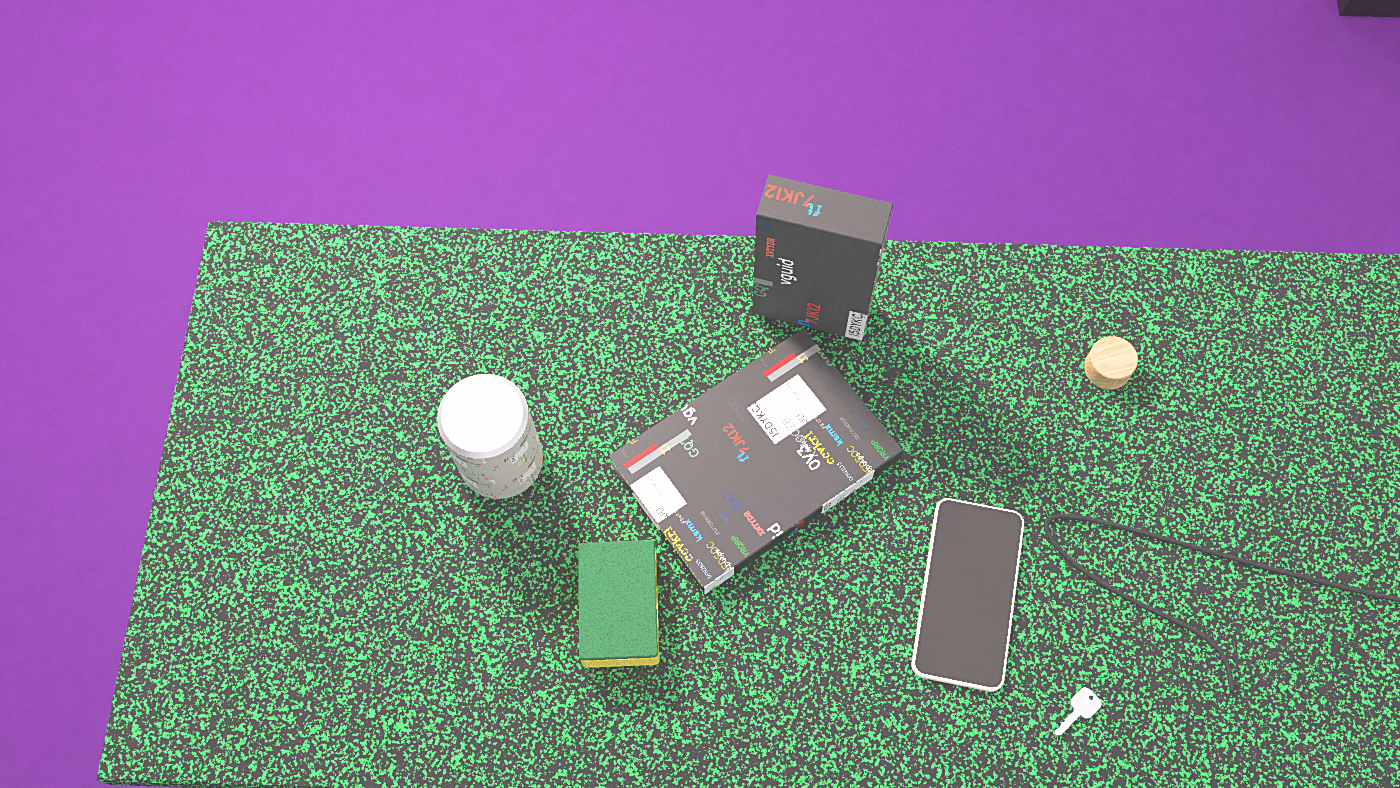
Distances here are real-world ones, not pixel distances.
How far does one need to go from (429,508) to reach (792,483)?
1.035 ft

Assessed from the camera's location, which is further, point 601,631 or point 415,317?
point 415,317

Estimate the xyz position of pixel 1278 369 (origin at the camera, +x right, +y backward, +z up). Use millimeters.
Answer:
(518, -1262, 22)

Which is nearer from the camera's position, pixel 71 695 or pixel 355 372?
pixel 355 372

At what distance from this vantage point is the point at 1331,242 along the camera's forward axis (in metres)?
2.11

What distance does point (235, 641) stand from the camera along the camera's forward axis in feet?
3.88

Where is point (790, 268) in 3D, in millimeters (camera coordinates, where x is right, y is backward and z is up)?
(77, -1192, 106)

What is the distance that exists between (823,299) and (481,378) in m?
0.30

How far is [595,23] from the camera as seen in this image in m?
2.28

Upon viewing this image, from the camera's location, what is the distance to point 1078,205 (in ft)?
7.02

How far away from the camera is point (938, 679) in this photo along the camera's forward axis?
1.15m

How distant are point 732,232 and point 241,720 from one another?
1180 millimetres

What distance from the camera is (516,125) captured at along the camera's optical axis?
2.21m

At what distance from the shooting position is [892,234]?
2.12 meters

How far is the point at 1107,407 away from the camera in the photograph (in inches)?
49.24

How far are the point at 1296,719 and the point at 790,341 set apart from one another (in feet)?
1.71

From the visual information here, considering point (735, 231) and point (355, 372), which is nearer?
point (355, 372)

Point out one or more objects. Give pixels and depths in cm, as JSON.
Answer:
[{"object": "phone", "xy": [968, 595], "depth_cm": 117.8}, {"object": "box", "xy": [817, 256], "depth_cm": 116.0}]
